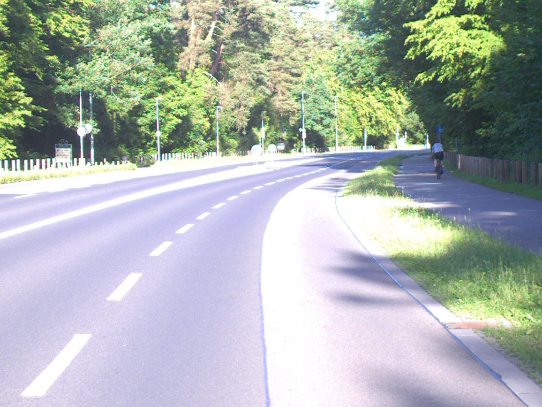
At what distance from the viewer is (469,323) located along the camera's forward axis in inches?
559

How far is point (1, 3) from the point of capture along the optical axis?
7959 cm

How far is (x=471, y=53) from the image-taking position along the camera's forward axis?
230ft

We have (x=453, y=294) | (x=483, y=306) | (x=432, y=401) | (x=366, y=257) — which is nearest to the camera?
(x=432, y=401)

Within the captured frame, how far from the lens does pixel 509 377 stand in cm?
1089

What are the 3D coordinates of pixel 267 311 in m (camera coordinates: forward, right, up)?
(14.85, -0.03, -0.99)

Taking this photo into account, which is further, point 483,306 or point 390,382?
point 483,306

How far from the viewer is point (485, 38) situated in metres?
69.1

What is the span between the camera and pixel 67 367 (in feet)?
36.3

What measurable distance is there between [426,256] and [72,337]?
31.3 feet

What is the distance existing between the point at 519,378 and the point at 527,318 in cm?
333

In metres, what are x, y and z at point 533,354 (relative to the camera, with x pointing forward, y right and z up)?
(11.83, 1.93, -1.10)

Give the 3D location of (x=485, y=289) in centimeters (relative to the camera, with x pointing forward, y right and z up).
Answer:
(1662, 222, -88)

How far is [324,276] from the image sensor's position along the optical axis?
19.1m

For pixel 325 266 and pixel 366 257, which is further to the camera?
pixel 366 257

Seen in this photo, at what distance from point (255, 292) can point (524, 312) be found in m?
3.38

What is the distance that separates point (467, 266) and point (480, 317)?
4.63 metres

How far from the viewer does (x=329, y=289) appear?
1729 centimetres

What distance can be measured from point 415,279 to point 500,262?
4.73 feet

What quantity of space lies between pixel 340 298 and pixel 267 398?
648cm

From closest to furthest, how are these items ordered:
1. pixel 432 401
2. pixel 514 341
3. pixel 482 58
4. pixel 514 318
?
pixel 432 401
pixel 514 341
pixel 514 318
pixel 482 58

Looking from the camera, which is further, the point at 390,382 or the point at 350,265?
the point at 350,265

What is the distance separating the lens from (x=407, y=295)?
1690 centimetres
